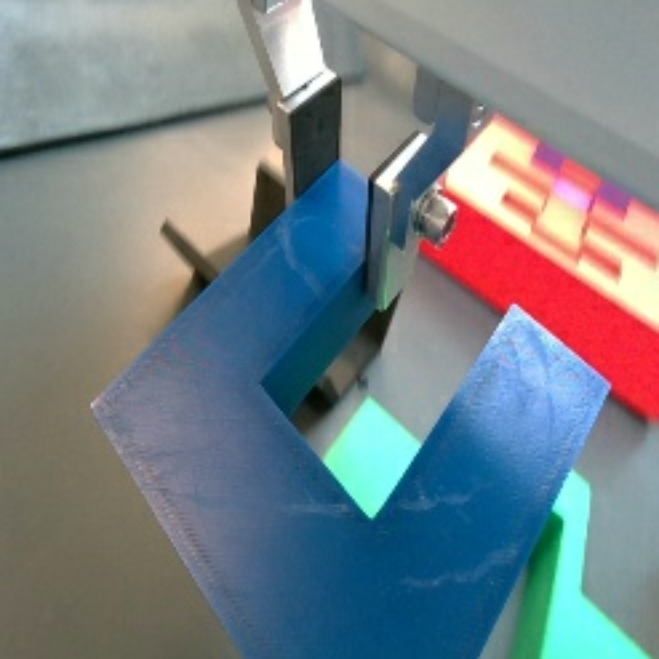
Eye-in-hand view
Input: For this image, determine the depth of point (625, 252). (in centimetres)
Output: 36.7 cm
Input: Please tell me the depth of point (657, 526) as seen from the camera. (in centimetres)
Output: 25.8 cm
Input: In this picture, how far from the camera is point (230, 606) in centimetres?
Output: 9.2 cm
